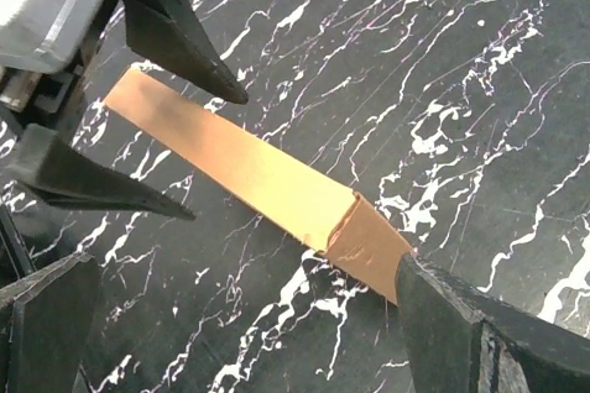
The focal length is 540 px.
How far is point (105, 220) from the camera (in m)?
0.504
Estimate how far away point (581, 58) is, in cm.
34.3
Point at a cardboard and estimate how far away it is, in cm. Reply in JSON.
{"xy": [295, 195], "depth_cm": 24.6}
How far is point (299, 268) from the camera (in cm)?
38.4
